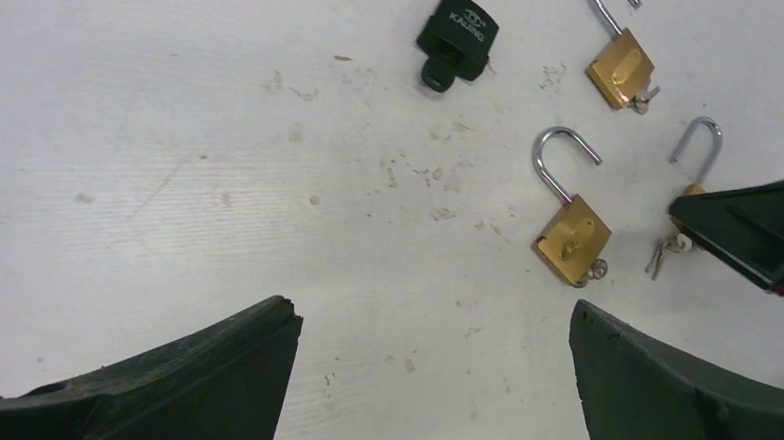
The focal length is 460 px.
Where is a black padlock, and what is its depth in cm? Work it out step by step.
Position in the image: (455, 40)
Edges: (424, 28), (485, 64)
Size in the image = √((485 - 424)² + (64 - 28)²) = 71 px
Physical size ≈ 5.4 cm
Depth = focal length × physical size / size in the image = 460 × 5.4 / 71 = 35.0 cm
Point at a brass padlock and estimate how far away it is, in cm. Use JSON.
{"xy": [574, 237], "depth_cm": 40.2}
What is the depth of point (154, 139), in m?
0.293
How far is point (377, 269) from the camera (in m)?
0.349
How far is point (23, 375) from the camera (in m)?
0.263
